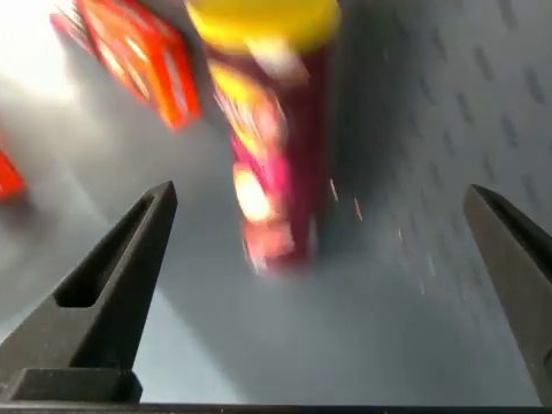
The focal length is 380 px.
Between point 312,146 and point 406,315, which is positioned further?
point 406,315

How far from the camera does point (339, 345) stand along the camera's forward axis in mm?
292

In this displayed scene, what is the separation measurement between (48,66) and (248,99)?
1.581 feet

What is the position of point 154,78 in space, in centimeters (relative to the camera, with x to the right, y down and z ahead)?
(-12.4, -13.2, 39.4)

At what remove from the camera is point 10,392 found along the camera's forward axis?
60 millimetres

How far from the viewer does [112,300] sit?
0.262ft

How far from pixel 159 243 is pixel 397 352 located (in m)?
0.243

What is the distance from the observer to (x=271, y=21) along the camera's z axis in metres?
0.173

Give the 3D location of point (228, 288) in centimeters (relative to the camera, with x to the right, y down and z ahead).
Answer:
(-4.0, 6.9, 32.1)

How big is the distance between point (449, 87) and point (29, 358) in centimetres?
21.4

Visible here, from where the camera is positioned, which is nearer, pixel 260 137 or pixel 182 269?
pixel 260 137

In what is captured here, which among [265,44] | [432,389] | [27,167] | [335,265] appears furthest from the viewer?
[27,167]

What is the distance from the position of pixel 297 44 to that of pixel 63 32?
0.575 m

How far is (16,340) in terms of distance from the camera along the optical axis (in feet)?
0.230

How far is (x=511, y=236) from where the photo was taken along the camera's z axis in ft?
0.309

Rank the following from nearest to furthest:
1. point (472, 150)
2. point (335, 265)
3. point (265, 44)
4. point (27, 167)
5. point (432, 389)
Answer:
point (265, 44), point (472, 150), point (432, 389), point (335, 265), point (27, 167)

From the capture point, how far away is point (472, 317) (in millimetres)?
296

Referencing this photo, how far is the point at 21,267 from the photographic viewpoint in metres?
0.339

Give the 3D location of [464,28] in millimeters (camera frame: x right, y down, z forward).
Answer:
(92, -88, 179)

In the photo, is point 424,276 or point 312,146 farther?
point 424,276

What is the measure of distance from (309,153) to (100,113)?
0.360 m

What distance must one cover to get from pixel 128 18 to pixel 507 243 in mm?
422

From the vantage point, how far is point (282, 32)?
169 millimetres
